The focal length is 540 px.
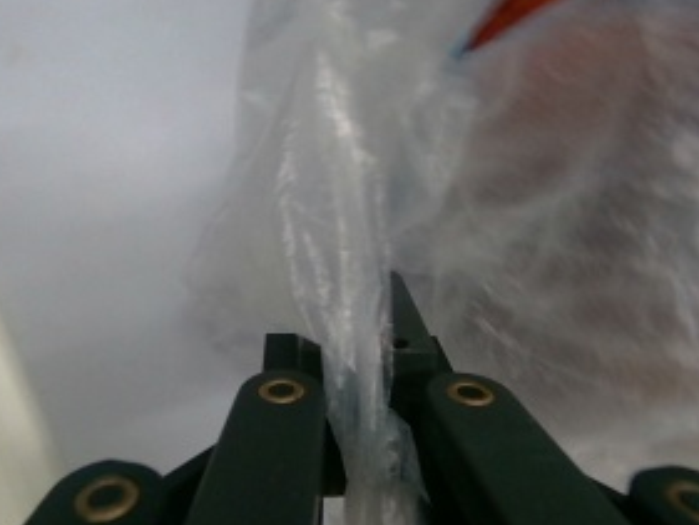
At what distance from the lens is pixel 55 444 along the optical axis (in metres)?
0.13

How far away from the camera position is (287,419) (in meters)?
0.07

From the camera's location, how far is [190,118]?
7.09 inches

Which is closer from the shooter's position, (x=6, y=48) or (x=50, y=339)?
(x=50, y=339)

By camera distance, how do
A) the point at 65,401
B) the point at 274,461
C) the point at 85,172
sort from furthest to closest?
the point at 85,172 > the point at 65,401 > the point at 274,461

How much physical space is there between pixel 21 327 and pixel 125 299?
0.03m

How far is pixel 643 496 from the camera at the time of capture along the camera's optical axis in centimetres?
5.9

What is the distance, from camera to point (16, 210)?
0.15 m

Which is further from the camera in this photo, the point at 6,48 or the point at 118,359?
the point at 6,48

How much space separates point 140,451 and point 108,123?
0.340 feet

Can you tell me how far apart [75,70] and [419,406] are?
0.16m

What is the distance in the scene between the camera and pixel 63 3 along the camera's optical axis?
0.18 m

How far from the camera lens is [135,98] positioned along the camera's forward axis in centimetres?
17.5

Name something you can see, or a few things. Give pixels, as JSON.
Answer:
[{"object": "plastic film", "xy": [359, 364]}]

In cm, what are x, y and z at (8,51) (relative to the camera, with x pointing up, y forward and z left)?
(6.9, 16.6, 11.1)

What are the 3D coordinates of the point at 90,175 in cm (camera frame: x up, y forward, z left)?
(2.7, 16.0, 8.0)

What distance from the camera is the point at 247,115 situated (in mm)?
185
